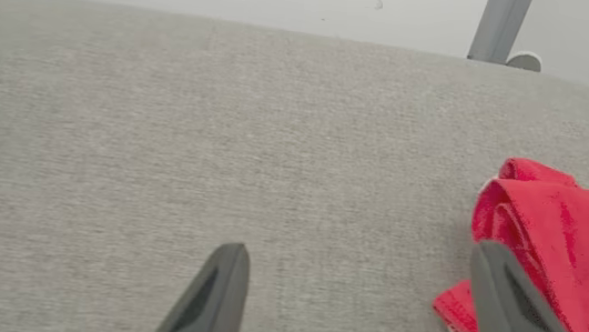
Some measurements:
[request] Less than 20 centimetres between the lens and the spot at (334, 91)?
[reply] no
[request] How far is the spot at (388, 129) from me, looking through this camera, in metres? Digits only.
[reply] 0.308
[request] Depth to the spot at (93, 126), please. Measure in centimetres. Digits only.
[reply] 27.1
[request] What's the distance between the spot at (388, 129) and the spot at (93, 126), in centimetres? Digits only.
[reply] 15.3
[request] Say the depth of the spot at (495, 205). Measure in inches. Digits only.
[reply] 7.9
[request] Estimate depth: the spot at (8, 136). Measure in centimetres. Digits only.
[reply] 25.8
